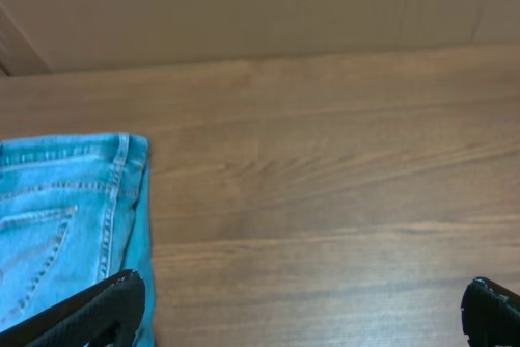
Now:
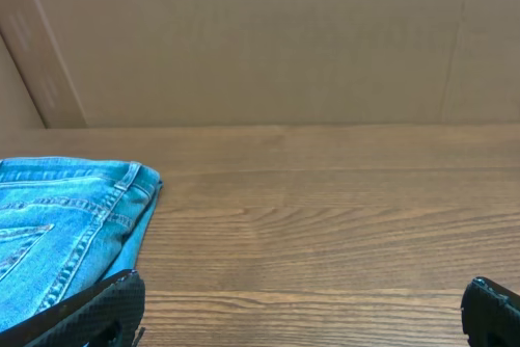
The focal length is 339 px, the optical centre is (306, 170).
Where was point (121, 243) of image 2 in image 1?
[134, 210]
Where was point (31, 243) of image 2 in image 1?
[66, 224]
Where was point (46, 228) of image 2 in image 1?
[72, 210]
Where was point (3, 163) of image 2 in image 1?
[3, 146]
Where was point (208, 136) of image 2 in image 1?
[177, 79]
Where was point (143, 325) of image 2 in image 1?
[170, 272]
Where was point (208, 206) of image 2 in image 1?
[194, 163]
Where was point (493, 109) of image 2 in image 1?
[447, 34]
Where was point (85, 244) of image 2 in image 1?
[109, 221]
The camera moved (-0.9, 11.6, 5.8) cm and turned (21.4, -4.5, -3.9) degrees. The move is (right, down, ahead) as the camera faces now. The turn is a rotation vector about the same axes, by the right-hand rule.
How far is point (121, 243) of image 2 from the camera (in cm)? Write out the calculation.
Same point in image 1: (134, 210)
Lens distortion: small
Corrected for the turn = (134, 210) rotated by (-21.4, 4.5, 3.9) degrees = (142, 334)
Shift in y = 334 - 243 = 91 px
Pixels from centre = 334 - 170 = 164 px
Depth = (focal length * move down - pixels from centre * move ahead) / shift = (339 * 11.6 - 164 * 5.8) / 91 = (3932.4 - 951.2) / 91 = 2981.2 / 91 = 32.8 cm
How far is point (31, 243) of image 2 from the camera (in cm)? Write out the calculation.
Same point in image 1: (66, 224)
Lens distortion: small
Corrected for the turn = (66, 224) rotated by (-21.4, 4.5, 3.9) degrees = (69, 344)
Shift in y = 344 - 243 = 101 px
Pixels from centre = 344 - 170 = 174 px
Depth = (focal length * move down - pixels from centre * move ahead) / shift = (339 * 11.6 - 174 * 5.8) / 101 = (3932.4 - 1009.2) / 101 = 2923.2 / 101 = 28.9 cm
